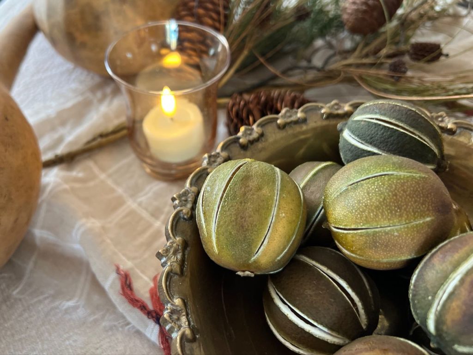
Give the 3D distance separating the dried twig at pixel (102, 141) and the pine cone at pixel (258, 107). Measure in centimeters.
9.6
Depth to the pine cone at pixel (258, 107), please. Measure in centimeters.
37.3
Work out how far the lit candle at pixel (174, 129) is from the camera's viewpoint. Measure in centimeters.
37.5
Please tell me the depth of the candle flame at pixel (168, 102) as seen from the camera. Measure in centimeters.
36.8
